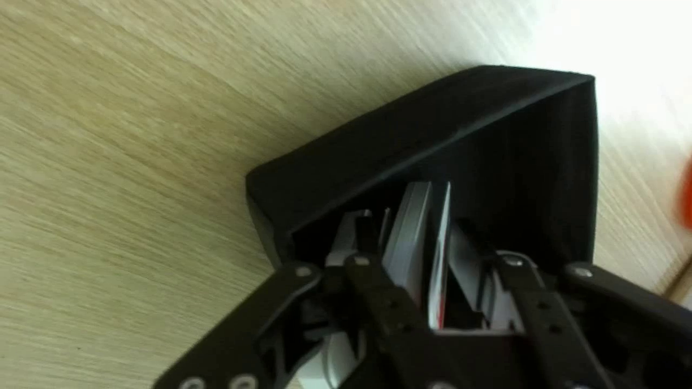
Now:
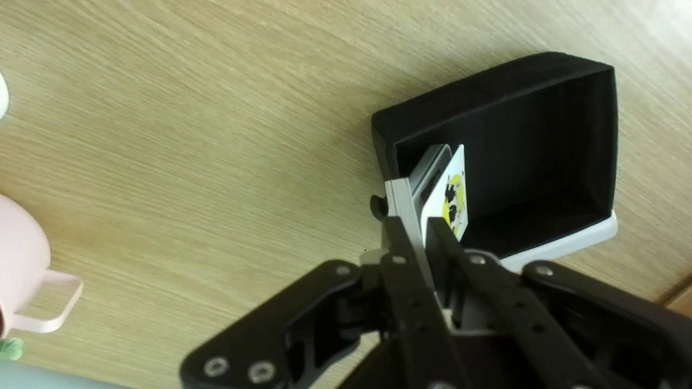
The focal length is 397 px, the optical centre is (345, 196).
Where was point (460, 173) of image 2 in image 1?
hidden
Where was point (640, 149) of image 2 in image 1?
hidden
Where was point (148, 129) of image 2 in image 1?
out of view
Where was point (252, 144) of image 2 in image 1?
[49, 256]
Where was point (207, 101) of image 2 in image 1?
out of view
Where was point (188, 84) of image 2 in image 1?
out of view
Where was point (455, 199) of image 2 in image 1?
hidden
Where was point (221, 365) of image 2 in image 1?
on the gripper
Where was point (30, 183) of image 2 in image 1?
out of view
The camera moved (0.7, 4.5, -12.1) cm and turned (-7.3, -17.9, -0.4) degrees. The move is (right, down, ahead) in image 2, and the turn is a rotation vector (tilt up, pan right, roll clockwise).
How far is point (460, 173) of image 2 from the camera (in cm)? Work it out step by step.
Match in image 1: hidden, so can't triangulate
Depth ≈ 33.1 cm
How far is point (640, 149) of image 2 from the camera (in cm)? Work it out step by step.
Match in image 1: hidden, so can't triangulate
Depth ≈ 38.7 cm
